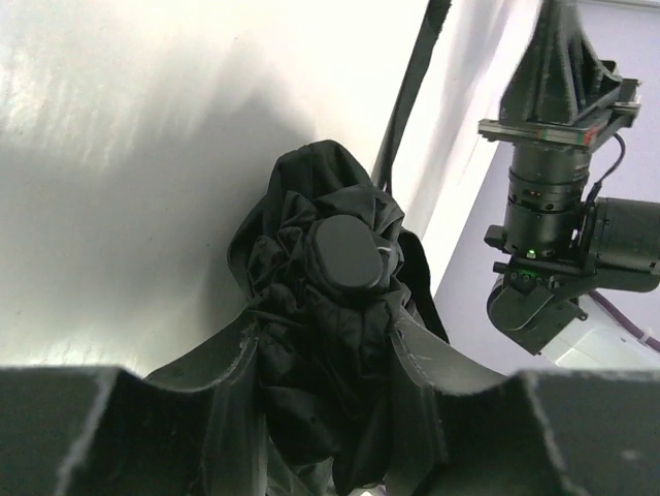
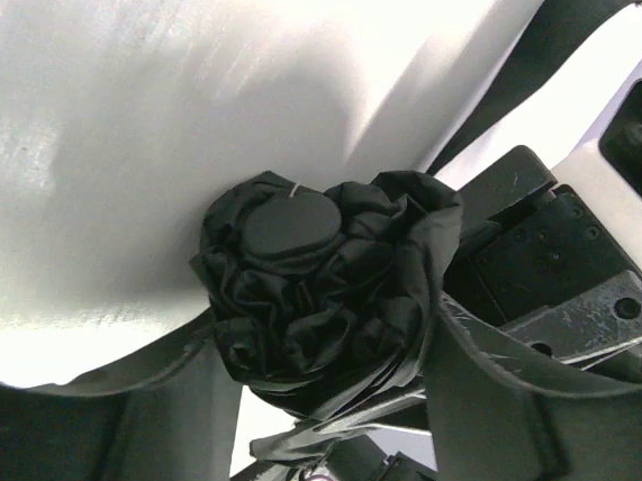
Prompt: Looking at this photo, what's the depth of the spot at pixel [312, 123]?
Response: 12.6 cm

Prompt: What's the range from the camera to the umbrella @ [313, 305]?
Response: 10.7 cm

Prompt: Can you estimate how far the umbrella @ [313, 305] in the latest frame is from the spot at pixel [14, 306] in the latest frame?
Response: 6.2 cm

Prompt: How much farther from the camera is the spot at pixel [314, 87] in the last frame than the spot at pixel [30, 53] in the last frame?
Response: 5.2 cm

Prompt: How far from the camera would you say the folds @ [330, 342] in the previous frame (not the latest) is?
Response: 9.8 cm

